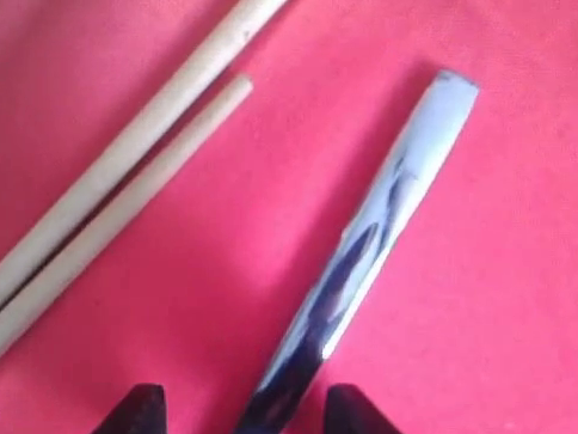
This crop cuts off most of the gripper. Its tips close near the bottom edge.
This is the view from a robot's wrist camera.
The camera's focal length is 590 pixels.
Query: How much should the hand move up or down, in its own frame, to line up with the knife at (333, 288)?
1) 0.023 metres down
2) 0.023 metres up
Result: 2) 0.023 metres up
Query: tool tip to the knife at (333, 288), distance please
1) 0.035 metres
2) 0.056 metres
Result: 1) 0.035 metres
